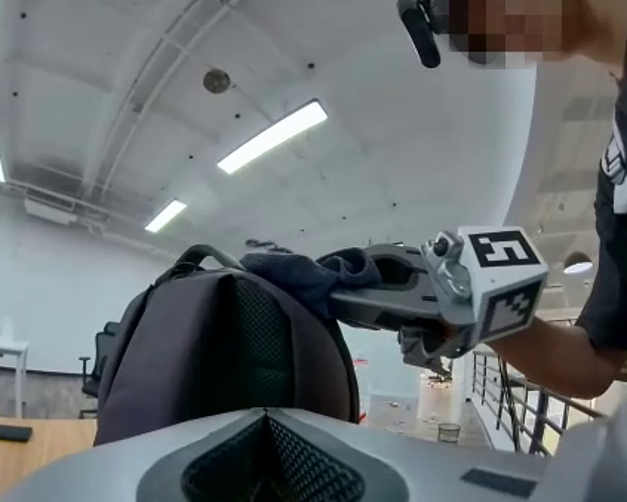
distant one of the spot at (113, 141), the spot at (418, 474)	the spot at (113, 141)
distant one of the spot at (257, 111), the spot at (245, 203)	the spot at (245, 203)
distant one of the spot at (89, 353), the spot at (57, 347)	the spot at (89, 353)
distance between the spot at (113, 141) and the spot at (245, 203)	257 cm
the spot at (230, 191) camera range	401 cm
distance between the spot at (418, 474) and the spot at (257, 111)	325 cm
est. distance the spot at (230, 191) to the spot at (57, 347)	429 cm
